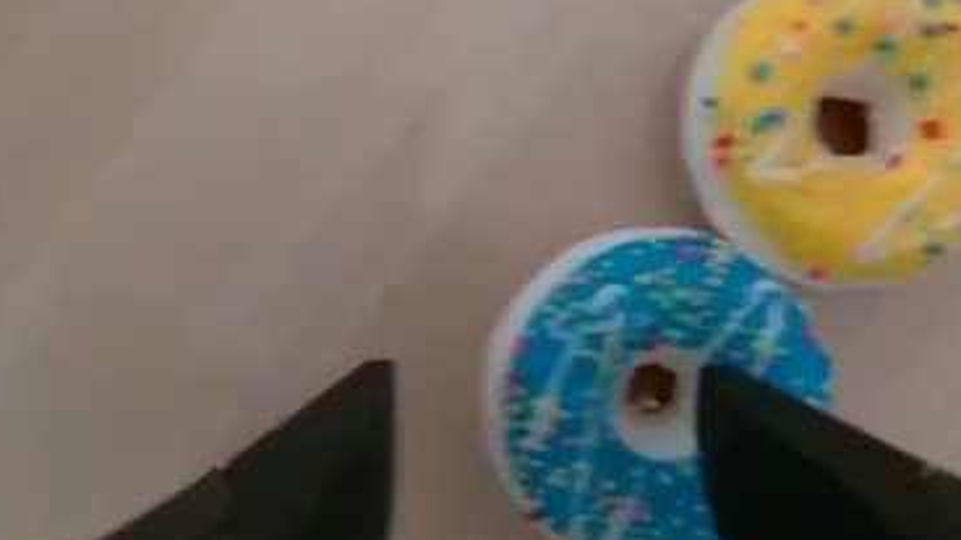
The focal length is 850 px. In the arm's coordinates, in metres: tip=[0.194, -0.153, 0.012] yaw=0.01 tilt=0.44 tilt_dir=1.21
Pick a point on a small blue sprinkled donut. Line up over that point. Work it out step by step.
Small blue sprinkled donut: pixel (651, 303)
Where the gripper would land: (550, 407)
Gap right in the image ≈ 0.012 m
Gap up in the image ≈ 0.014 m
Image right, in the arm's axes = (cos(yaw), sin(yaw)) = (cos(0.01), sin(0.01)) = (1.000, 0.010)
Image up, in the arm's axes = (-sin(yaw), cos(yaw)) = (-0.010, 1.000)
Move = gap right × image right + gap up × image up = 0.012 × (1.000, 0.010) + 0.014 × (-0.010, 1.000) = (0.012, 0.014) m
Target = tip + move = (0.194, -0.153) + (0.012, 0.014) = (0.206, -0.139) m
Length of the move = √(0.012² + 0.014²) = 0.018 m
Already lined up (within 0.02 m)? 0.018 < 0.02, so yes
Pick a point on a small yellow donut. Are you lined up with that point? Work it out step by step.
Small yellow donut: pixel (847, 108)
Where the gripper would land: (550, 407)
Gap right in the image ≈ 0.046 m
Gap up in the image ≈ 0.043 m
Image right, in the arm's axes = (cos(yaw), sin(yaw)) = (cos(0.01), sin(0.01)) = (1.000, 0.010)
Image up, in the arm's axes = (-sin(yaw), cos(yaw)) = (-0.010, 1.000)
Move = gap right × image right + gap up × image up = 0.046 × (1.000, 0.010) + 0.043 × (-0.010, 1.000) = (0.046, 0.043) m
Target = tip + move = (0.194, -0.153) + (0.046, 0.043) = (0.240, -0.110) m
Length of the move = √(0.046² + 0.043²) = 0.063 m
Lined up (within 0.02 m)? 0.063 ≥ 0.02, so no
